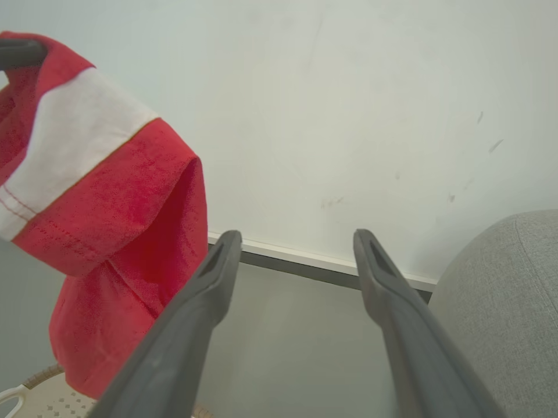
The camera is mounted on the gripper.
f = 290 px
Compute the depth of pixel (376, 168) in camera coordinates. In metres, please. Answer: 0.460
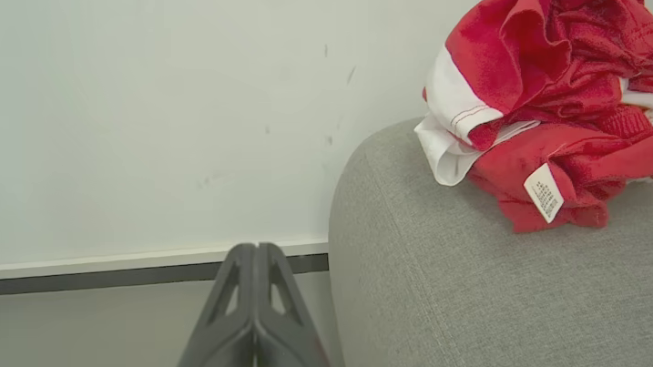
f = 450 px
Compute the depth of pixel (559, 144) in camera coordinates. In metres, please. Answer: 0.290
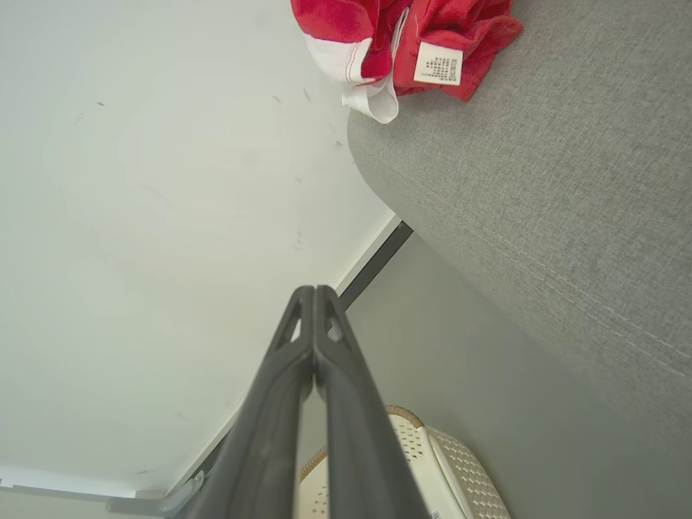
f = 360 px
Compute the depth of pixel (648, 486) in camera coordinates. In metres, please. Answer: 0.345
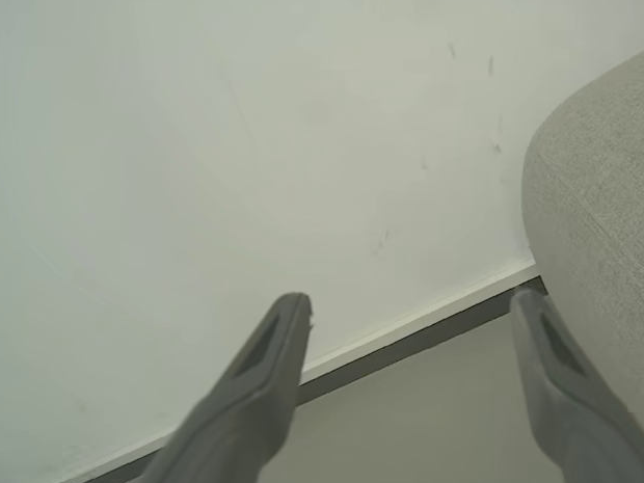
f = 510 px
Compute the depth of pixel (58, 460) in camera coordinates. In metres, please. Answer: 0.976
